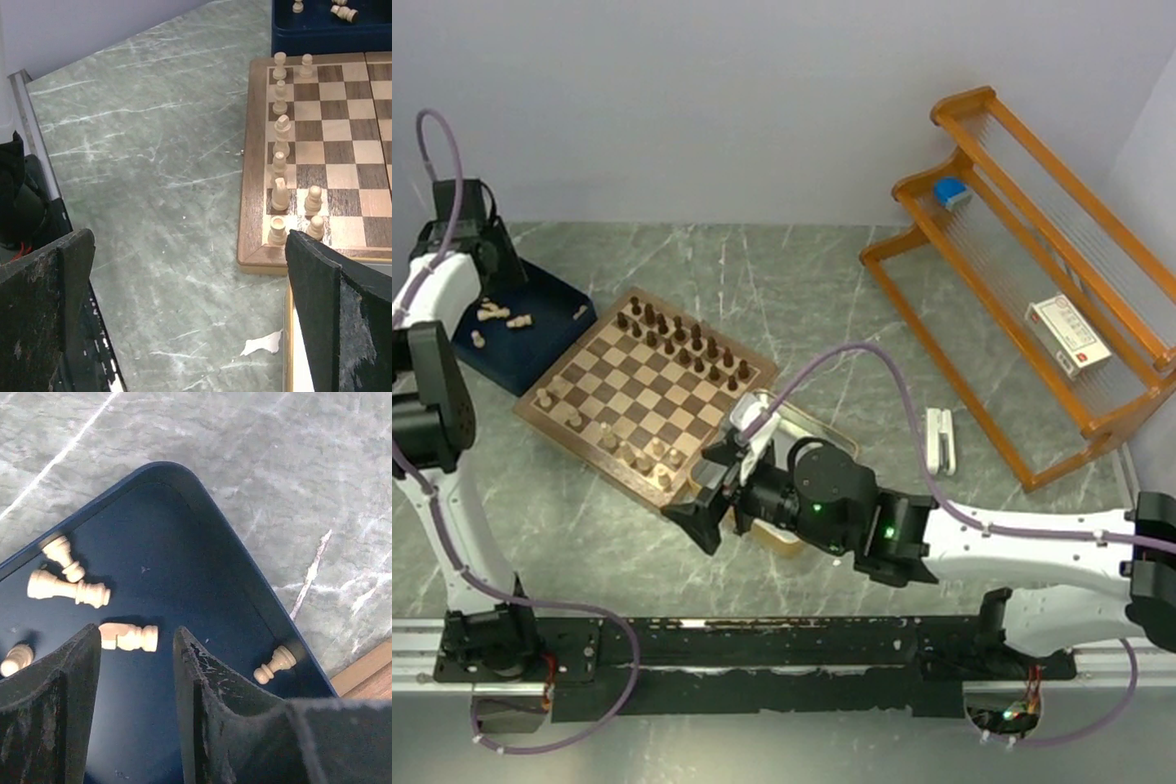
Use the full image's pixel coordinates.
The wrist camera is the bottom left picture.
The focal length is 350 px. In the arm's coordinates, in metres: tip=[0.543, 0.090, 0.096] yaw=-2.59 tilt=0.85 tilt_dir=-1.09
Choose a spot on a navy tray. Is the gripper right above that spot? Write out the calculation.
Navy tray: at (189, 580)
Spot straight below the gripper: (131, 611)
Gap right in the picture ≈ 0.039 m
Gap up in the picture ≈ 0.021 m
Picture right, in the arm's axes = (cos(yaw), sin(yaw)) = (cos(-2.59), sin(-2.59)) = (-0.852, -0.524)
Picture up, in the arm's axes = (-sin(yaw), cos(yaw)) = (0.524, -0.852)
Move = gap right × picture right + gap up × picture up = 0.039 × (-0.852, -0.524) + 0.021 × (0.524, -0.852) = (-0.022, -0.038) m
New position = tip + move = (0.543, 0.090) + (-0.022, -0.038) = (0.521, 0.052) m
Distance to move = √((-0.022)² + (-0.038)²) = 0.044 m
Lined up (within 0.02 m)? 0.044 ≥ 0.02, so no
